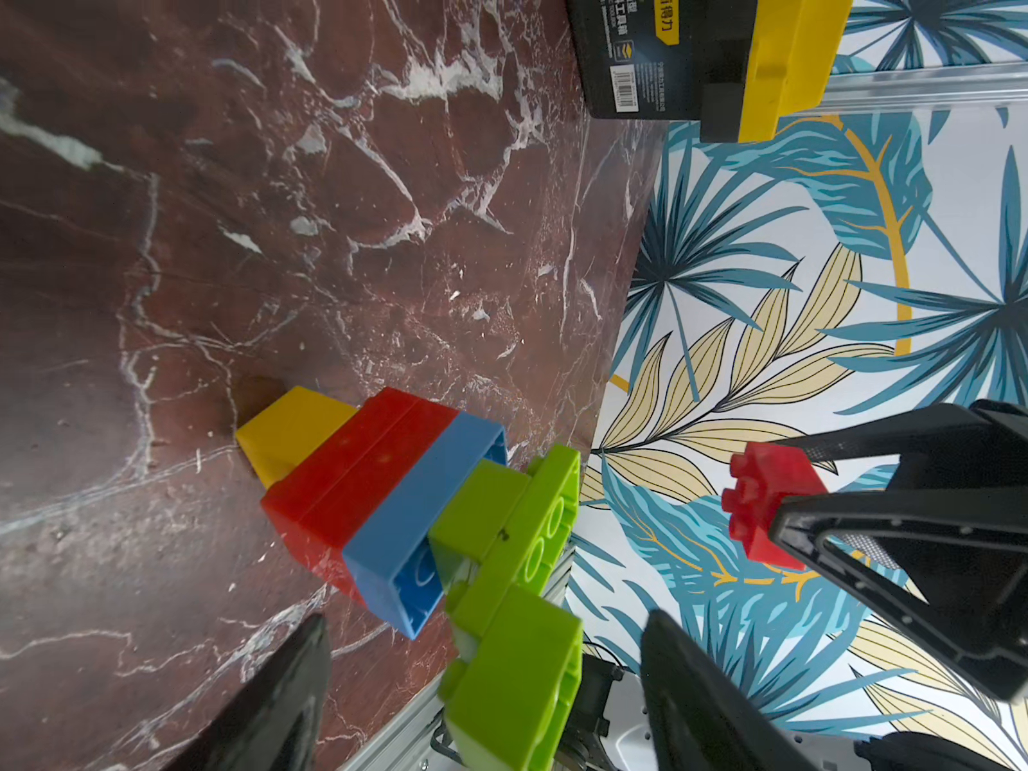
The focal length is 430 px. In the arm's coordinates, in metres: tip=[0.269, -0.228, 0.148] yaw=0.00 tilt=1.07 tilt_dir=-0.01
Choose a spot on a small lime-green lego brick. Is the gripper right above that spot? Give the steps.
Small lime-green lego brick: at (506, 694)
Where the gripper would land: (158, 450)
Gap right in the image ~ -0.005 m, after correcting for the viewing angle (in raw pixels, the point is right of the landing spot)
Gap up in the image ~ -0.009 m
Image right, in the arm's axes = (cos(yaw), sin(yaw)) = (cos(0.00), sin(0.00)) = (1.000, 0.000)
Image up, in the arm's axes = (-sin(yaw), cos(yaw)) = (0.000, 1.000)
Move = gap right * image right + gap up * image up = -0.005 * (1.000, 0.000) + (-0.009) * (0.000, 1.000) = (-0.005, -0.009) m
New position = tip + move = (0.269, -0.228) + (-0.005, -0.009) = (0.264, -0.237) m
Length of the move = sqrt((-0.005)**2 + (-0.009)**2) = 0.010 m
Lined up (within 0.02 m)? 0.010 < 0.02, so yes
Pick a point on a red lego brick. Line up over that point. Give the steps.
Red lego brick: at (771, 472)
Where the gripper would land: (158, 450)
Gap right in the image ~ 0.109 m
Gap up in the image ~ -0.013 m
Image right, in the arm's axes = (cos(yaw), sin(yaw)) = (cos(0.00), sin(0.00)) = (1.000, 0.000)
Image up, in the arm's axes = (-sin(yaw), cos(yaw)) = (0.000, 1.000)
Move = gap right * image right + gap up * image up = 0.109 * (1.000, 0.000) + (-0.013) * (0.000, 1.000) = (0.109, -0.013) m
New position = tip + move = (0.269, -0.228) + (0.109, -0.013) = (0.378, -0.241) m
Length of the move = sqrt(0.109**2 + (-0.013)**2) = 0.110 m
Lined up to begin with (within 0.02 m)? 0.110 >= 0.02, so no
